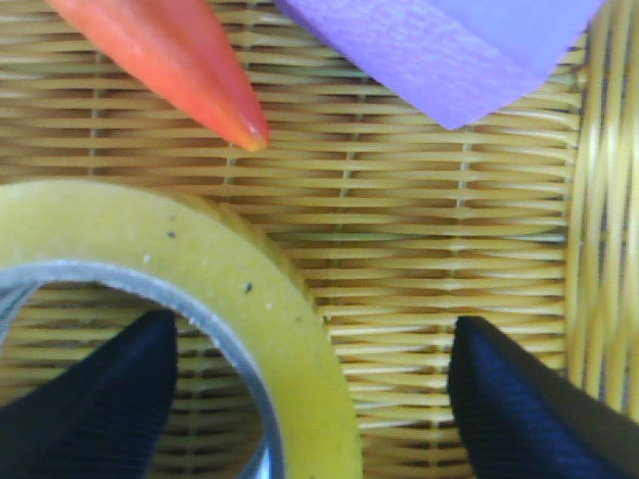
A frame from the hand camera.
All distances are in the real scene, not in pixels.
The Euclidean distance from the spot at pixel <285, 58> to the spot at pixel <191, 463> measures 12.0 centimeters.
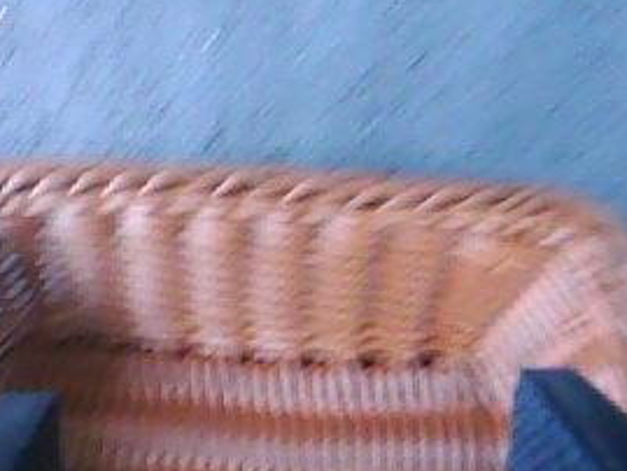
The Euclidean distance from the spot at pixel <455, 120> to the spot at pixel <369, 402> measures 12.7 centimeters.
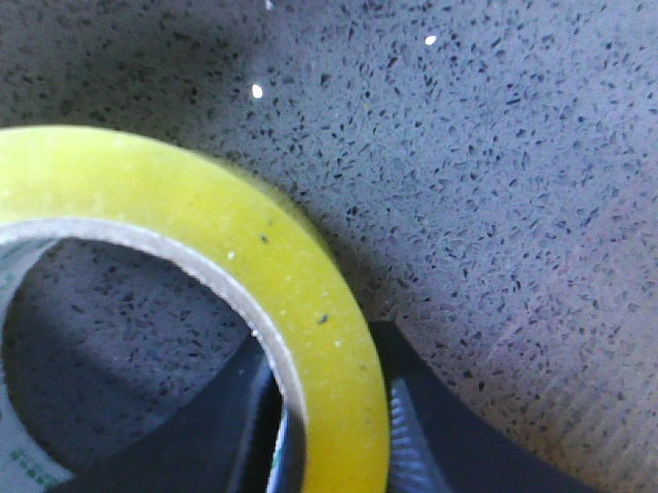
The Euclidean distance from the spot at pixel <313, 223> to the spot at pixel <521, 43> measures 7.8 centimeters.
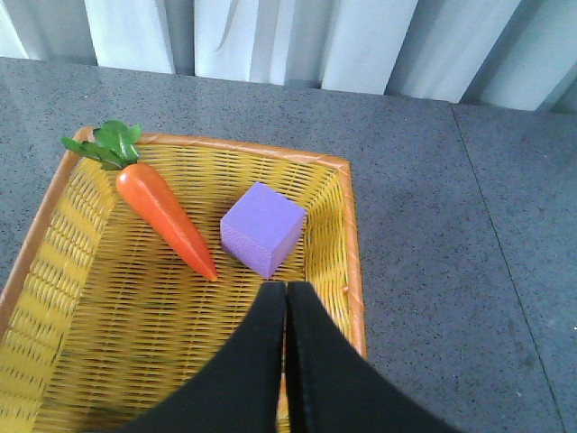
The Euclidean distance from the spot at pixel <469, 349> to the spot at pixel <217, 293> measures 26.0 centimeters.
